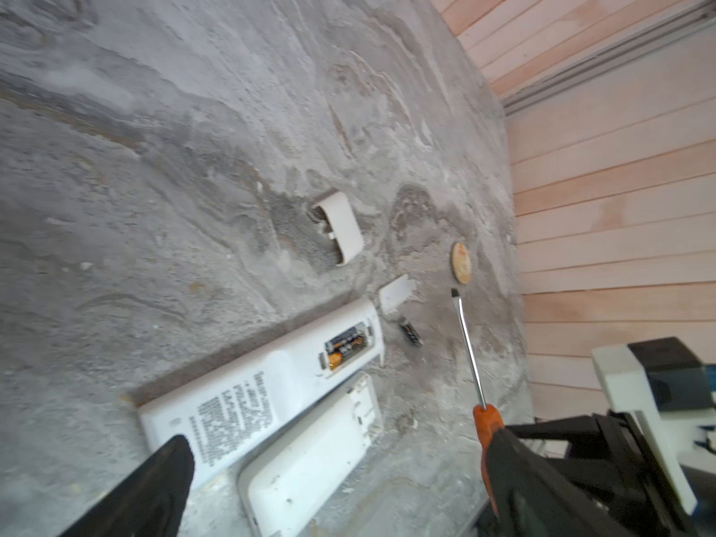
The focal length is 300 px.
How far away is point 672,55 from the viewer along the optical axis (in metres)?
0.640

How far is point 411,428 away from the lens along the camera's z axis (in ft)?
1.064

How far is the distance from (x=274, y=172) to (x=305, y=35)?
0.433ft

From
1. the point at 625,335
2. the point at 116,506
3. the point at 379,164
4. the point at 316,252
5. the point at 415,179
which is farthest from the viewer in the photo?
the point at 625,335

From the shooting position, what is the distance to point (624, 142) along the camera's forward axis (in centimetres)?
67.8

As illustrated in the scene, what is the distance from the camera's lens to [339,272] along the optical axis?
266 mm

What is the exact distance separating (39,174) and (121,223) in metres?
0.035

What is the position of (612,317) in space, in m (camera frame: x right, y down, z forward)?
(0.540, 0.097, 0.677)

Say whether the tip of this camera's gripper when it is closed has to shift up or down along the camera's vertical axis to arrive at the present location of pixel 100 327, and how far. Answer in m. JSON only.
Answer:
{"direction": "up", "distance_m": 0.027}

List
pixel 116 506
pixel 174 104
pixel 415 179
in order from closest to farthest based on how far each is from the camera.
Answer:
pixel 116 506 → pixel 174 104 → pixel 415 179

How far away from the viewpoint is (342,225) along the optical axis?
25.7cm

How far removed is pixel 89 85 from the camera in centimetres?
14.5

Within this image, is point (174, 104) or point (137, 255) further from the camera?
point (174, 104)

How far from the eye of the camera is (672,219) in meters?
0.631

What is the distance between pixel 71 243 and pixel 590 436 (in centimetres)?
35.2

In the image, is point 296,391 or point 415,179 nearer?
point 296,391

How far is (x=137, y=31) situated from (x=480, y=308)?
50.7 centimetres

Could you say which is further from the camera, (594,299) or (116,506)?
(594,299)

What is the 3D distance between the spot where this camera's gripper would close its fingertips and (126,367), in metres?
0.120

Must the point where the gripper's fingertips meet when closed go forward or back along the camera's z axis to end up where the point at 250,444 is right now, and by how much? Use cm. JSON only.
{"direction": "forward", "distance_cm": 7.6}

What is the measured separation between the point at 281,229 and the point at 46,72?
0.138m

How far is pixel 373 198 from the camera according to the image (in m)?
0.316

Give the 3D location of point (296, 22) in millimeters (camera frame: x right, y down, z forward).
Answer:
(-54, -196, 259)

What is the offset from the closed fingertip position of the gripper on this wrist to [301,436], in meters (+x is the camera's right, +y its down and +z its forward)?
(-0.032, 0.053, 0.108)

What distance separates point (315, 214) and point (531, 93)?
767mm

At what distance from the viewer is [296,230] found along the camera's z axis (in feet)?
0.767

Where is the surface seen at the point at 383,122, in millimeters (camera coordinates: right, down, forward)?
(27, -153, 345)
